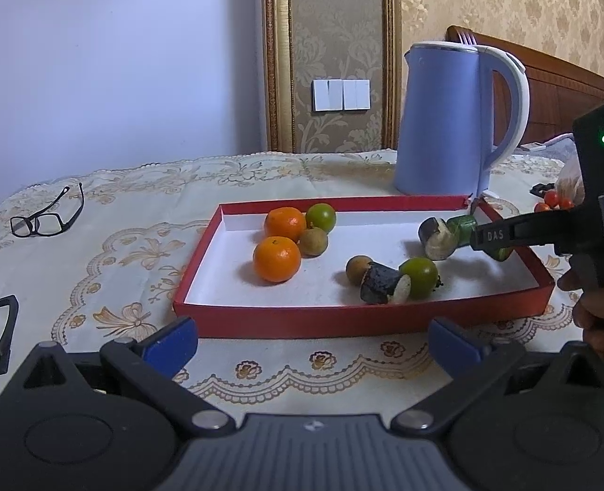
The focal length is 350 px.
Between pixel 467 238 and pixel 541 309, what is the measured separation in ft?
0.404

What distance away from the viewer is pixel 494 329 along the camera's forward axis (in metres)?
0.251

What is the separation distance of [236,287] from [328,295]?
0.085 m

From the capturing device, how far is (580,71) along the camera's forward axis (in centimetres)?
115.9

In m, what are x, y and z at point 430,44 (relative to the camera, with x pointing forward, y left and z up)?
(0.394, -0.173, 0.272)

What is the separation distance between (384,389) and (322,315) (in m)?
0.067

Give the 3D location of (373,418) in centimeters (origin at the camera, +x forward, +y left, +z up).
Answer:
(6.1, -1.4, -3.4)

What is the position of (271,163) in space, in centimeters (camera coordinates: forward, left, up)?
(65.7, 5.9, 15.7)

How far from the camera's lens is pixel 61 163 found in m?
0.847

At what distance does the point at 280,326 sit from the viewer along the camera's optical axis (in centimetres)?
24.9

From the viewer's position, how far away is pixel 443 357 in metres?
0.112

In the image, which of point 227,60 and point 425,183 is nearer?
point 425,183

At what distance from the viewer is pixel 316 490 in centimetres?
4.4

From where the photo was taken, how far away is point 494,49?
36.0cm

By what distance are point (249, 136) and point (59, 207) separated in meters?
0.616

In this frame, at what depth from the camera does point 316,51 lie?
0.846 meters

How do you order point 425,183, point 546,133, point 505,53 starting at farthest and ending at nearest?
point 546,133
point 425,183
point 505,53

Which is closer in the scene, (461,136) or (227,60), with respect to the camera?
(461,136)

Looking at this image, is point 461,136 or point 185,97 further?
point 185,97

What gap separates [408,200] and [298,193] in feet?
0.565

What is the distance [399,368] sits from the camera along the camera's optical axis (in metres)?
0.228

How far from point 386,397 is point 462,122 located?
37.4 centimetres

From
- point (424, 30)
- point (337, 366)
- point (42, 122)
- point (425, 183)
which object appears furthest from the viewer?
point (424, 30)
